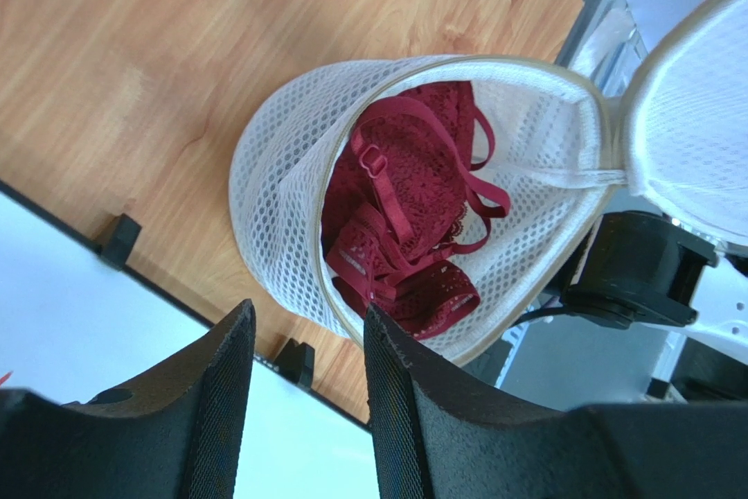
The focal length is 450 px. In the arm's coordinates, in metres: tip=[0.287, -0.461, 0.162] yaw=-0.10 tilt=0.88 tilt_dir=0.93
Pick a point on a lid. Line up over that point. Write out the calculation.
Lid: at (681, 139)
Going straight down, the gripper lands at: (180, 252)
Gap right in the image ≈ 0.164 m
Gap up in the image ≈ 0.062 m
Image right, in the arm's axes = (cos(yaw), sin(yaw)) = (cos(-0.10), sin(-0.10)) = (0.995, -0.100)
Image up, in the arm's axes = (-sin(yaw), cos(yaw)) = (0.100, 0.995)
Move = gap right · image right + gap up · image up = 0.164 · (0.995, -0.100) + 0.062 · (0.100, 0.995) = (0.169, 0.045) m
Goal = tip + move = (0.287, -0.461) + (0.169, 0.045) = (0.456, -0.416) m
Length of the move = √(0.169² + 0.045²) = 0.175 m
Lined up to begin with (within 0.02 m)? 0.175 ≥ 0.02, so no
